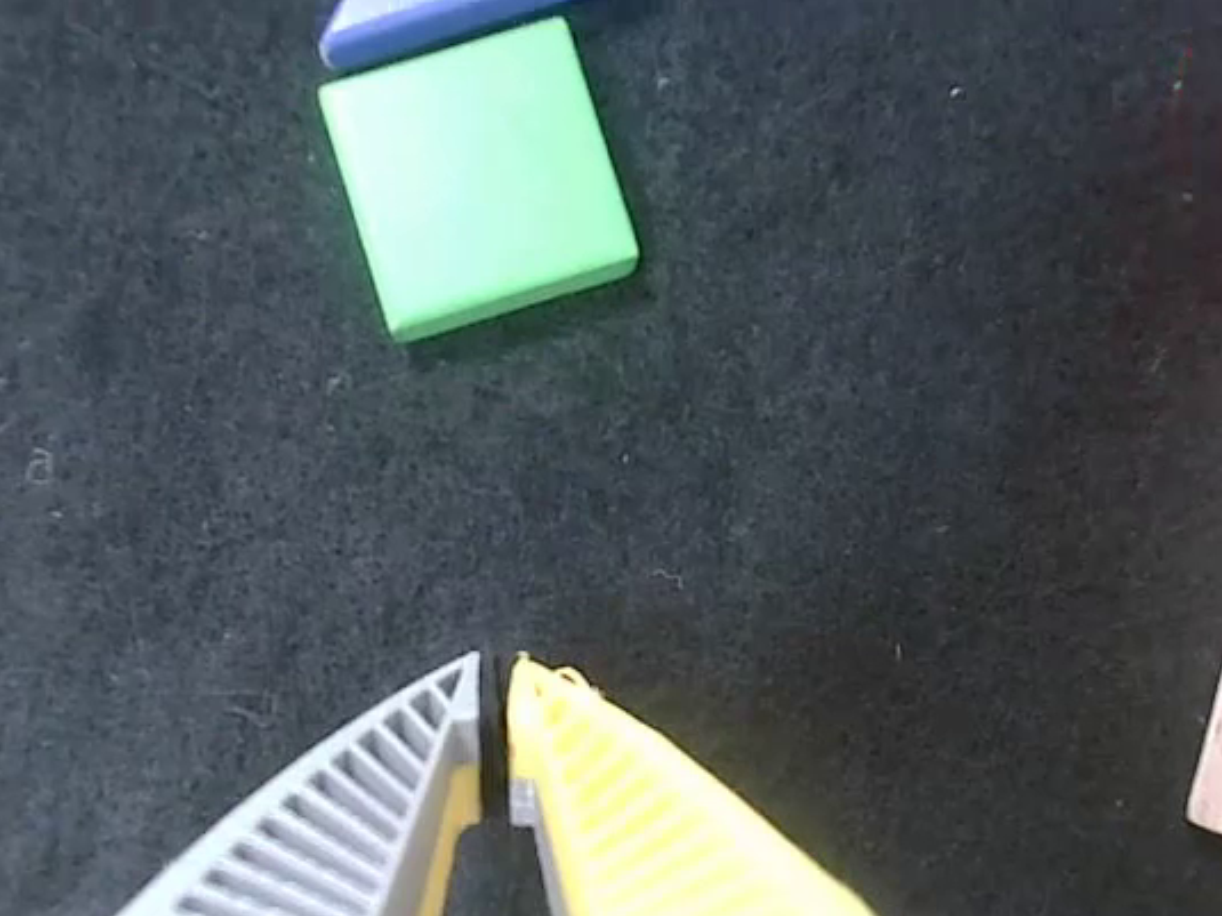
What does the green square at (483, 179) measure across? around 3.8 cm
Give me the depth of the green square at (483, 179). around 15.2 cm
